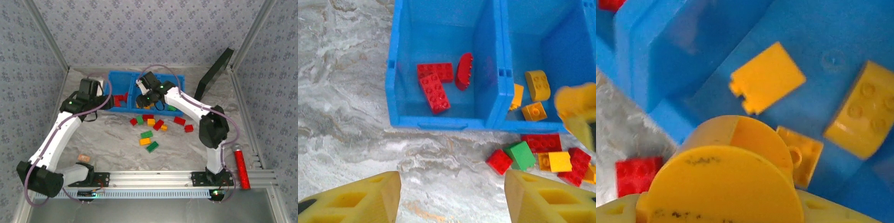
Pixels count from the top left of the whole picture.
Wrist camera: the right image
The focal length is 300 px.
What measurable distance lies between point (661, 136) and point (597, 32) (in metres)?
0.092

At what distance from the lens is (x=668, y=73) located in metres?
0.162

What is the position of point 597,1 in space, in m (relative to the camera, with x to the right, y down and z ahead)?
(-0.125, -0.094, 0.237)

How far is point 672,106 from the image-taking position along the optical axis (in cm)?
17.9

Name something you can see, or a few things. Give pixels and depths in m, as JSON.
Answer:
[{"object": "scuffed yellow round-topped brick", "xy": [725, 181], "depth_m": 0.069}]

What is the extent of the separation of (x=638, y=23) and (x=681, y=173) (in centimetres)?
8.3

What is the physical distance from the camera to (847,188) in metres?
0.216

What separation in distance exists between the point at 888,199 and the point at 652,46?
159mm

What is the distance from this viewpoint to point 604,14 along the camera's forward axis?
9.28 inches

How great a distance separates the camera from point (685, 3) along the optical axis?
0.124 meters

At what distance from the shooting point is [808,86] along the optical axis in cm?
22.7

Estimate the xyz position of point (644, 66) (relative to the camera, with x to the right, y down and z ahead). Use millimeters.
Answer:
(-48, -22, 139)

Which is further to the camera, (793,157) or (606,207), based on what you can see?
(793,157)

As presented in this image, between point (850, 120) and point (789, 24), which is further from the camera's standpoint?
point (789, 24)

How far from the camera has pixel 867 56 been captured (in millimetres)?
226

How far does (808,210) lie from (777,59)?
13.0 cm

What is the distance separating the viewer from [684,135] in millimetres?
177
